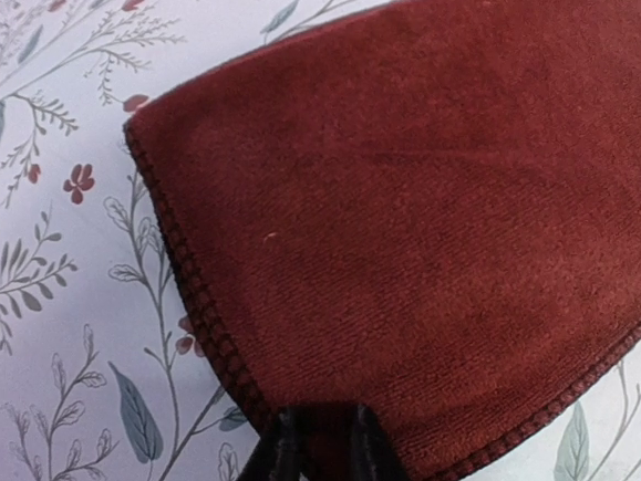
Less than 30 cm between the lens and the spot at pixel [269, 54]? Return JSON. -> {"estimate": true}
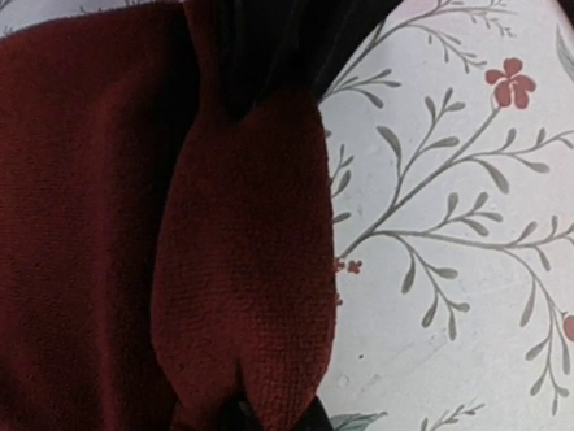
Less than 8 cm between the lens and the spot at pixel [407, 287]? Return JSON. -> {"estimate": false}
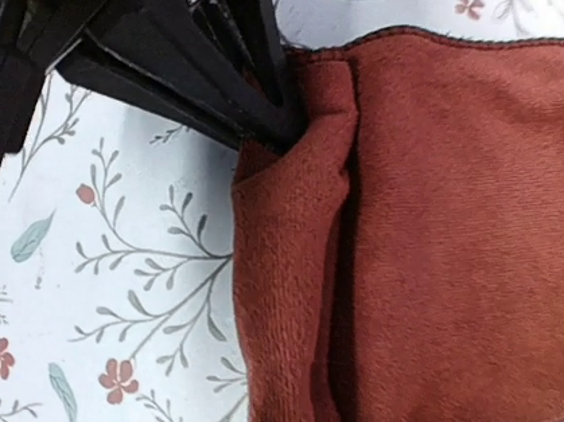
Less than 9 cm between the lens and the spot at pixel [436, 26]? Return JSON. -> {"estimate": false}
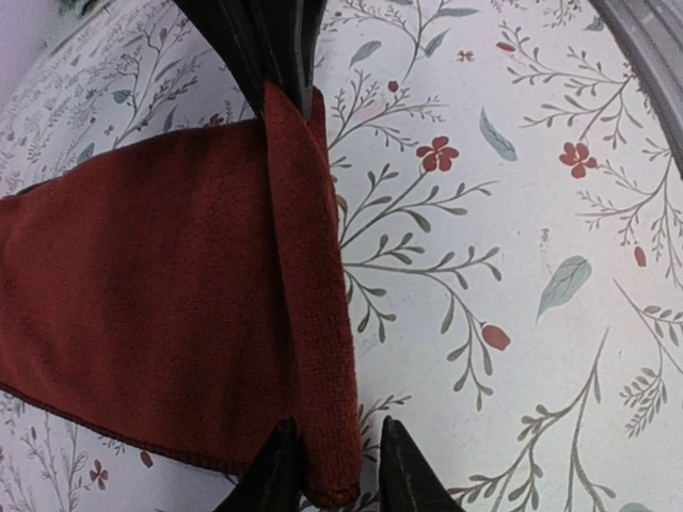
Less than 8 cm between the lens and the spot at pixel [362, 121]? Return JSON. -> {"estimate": false}
